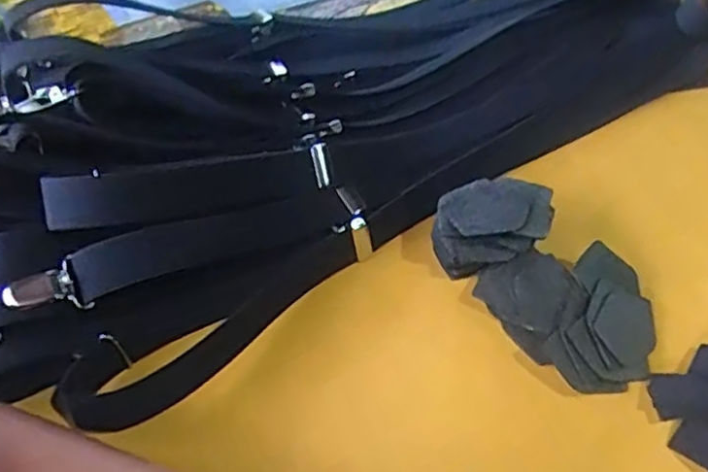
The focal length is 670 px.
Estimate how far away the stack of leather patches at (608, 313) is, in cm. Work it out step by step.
Endpoints: (597, 240), (597, 394)
Actual size: about 8.6 cm
Size in the image = 394 - 240 = 154 px
Distance = focal length * actual size / size in the image = 670 * 8.6 / 154 = 37.4 cm
